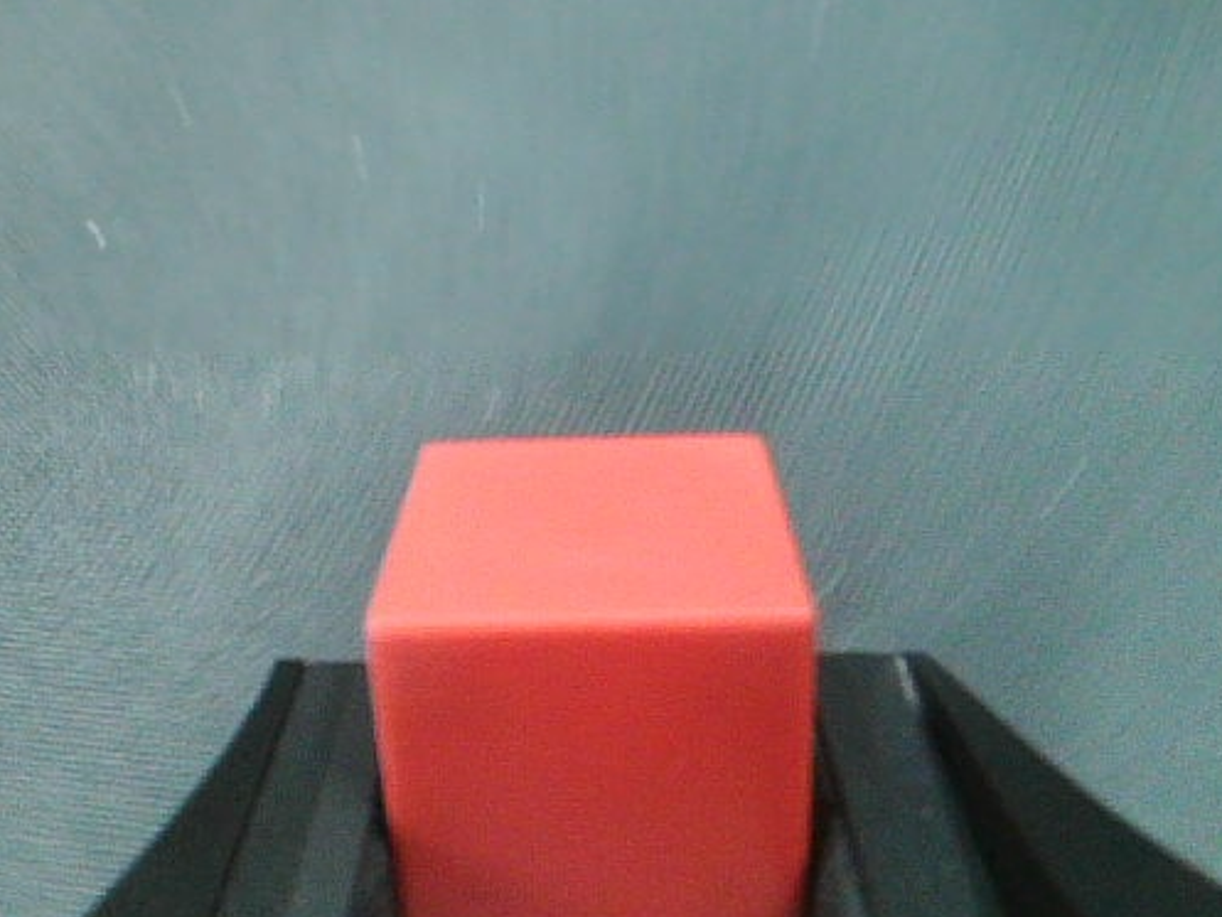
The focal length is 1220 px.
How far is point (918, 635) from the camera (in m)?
0.233
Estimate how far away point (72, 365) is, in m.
0.259
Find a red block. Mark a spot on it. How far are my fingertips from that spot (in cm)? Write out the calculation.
Where the fingertips would meet: pixel (586, 711), depth: about 12.0 cm
Red block: pixel (596, 615), depth: about 9.5 cm
Forward = object depth - fingertip depth = 9.5 - 12.0 = -2.5 cm
Right of the fingertips: about 0.1 cm
Down from the fingertips: about -1.4 cm
Distance = sqrt(forward^2 + right^2 + down^2) = sqrt((-2.5)^2 + 0.1^2 + (-1.4)^2) = 2.9 cm
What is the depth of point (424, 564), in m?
0.102
